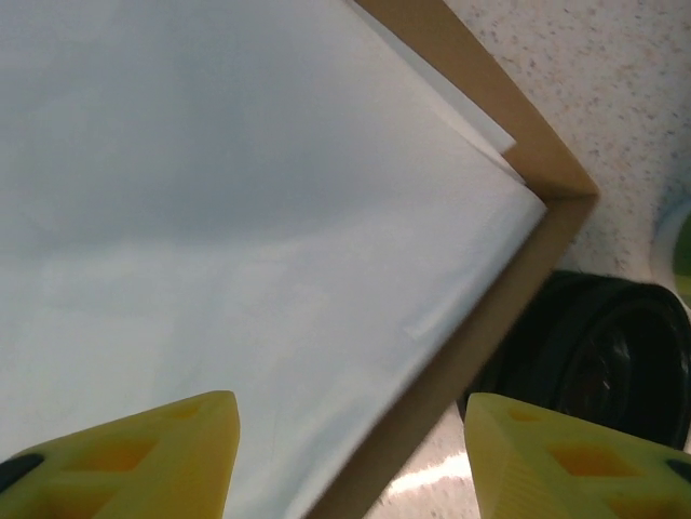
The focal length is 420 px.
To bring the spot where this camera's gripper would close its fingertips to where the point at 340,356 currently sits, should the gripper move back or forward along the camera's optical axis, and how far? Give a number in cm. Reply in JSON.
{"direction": "forward", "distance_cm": 6.9}

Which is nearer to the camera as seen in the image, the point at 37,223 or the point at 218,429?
the point at 218,429

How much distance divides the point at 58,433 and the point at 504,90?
18.6 centimetres

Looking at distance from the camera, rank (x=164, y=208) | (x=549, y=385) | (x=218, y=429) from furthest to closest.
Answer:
(x=164, y=208), (x=549, y=385), (x=218, y=429)

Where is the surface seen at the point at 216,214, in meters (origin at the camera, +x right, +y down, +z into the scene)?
(-0.046, -0.016, 0.149)

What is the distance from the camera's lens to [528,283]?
14.0 cm

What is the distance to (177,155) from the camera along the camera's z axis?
0.471ft

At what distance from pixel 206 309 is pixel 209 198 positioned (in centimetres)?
4.0

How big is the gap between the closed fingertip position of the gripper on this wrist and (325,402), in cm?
7.0

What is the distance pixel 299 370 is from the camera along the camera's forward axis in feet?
0.523

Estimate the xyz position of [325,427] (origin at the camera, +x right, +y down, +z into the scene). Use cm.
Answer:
(-0.7, 6.3, 15.7)

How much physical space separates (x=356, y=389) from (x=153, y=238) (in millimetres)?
91

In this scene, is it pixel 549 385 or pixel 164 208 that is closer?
pixel 549 385

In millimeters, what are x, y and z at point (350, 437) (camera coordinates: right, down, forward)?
(2, 65, 154)

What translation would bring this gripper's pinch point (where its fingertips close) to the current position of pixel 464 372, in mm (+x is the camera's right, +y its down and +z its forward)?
(37, 3, 43)

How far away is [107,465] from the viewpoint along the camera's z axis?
7.0 cm

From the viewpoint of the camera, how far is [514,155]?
0.498ft

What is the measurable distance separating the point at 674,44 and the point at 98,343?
29.0 cm

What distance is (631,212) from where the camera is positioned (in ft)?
0.687

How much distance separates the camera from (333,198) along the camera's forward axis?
15.6 centimetres

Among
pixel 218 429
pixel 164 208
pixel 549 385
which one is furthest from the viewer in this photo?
pixel 164 208

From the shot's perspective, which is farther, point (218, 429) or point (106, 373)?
point (106, 373)

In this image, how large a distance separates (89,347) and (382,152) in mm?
124

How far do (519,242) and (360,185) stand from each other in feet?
0.206

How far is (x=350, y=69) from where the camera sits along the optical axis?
15.0 cm

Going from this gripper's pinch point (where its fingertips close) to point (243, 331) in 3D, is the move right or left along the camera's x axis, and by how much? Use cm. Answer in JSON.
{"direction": "left", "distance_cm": 3.9}

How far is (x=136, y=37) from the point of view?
13.6cm
